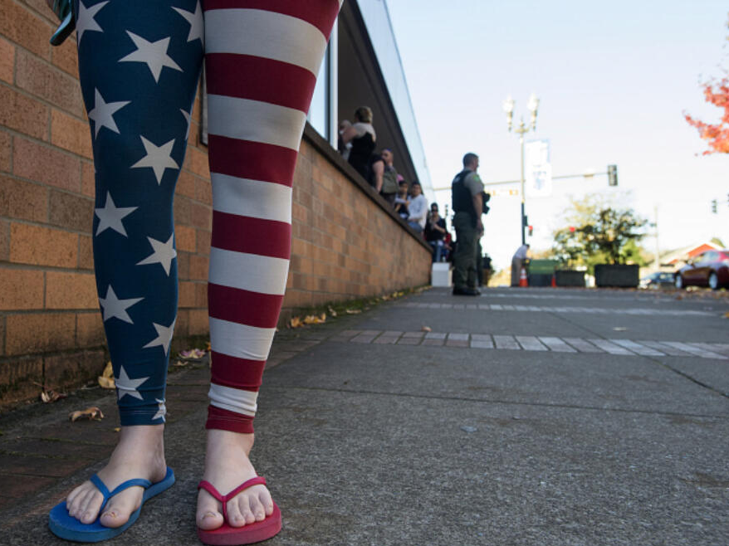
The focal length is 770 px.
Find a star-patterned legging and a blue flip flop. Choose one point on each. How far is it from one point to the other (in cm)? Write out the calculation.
Star-patterned legging: at (153, 127), depth ≈ 101.9 cm
Blue flip flop: at (95, 527), depth ≈ 92.6 cm
Offset in the image plane ≈ 50.1 cm
Depth offset = 101.9 - 92.6 = 9.3 cm
Distance = √(offset in the image plane² + depth offset²) = √(50.1² + 9.3²) = 51.0 cm
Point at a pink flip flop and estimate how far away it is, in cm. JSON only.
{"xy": [241, 532], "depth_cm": 90.3}
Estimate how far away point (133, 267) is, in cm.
102.1
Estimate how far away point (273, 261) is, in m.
1.017
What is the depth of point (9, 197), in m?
1.628
